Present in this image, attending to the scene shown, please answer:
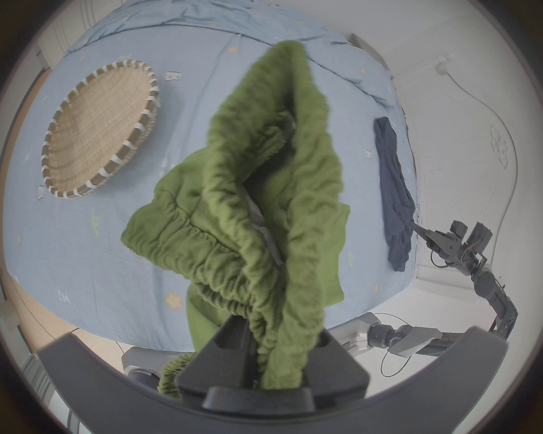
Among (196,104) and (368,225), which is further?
(368,225)

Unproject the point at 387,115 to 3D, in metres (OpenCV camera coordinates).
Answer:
(0.586, -0.511, 0.520)

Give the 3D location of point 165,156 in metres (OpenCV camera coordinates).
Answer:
(-0.192, -0.109, 0.217)

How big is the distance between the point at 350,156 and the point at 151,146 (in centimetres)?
49.8

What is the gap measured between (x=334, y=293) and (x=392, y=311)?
561mm

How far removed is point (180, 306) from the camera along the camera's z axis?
0.224m

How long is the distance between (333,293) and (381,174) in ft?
1.452

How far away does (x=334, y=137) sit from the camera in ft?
1.199

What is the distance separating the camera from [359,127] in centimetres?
41.7

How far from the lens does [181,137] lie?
0.749ft

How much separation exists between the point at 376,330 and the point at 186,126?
768 millimetres

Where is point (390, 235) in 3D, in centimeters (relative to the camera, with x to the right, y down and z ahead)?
(42.5, 6.6, 43.2)

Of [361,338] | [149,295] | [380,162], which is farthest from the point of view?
[380,162]

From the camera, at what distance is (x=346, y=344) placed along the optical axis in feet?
1.119

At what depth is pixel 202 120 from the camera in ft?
0.797

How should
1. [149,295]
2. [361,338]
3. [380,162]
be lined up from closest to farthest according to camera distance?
1. [149,295]
2. [361,338]
3. [380,162]

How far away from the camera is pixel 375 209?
0.429 meters

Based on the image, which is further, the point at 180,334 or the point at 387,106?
the point at 387,106

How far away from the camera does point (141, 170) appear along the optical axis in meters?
0.203

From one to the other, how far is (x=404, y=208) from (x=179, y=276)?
75.1cm

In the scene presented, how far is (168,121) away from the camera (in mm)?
217

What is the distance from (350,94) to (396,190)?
41.5cm

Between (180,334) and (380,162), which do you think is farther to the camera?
(380,162)
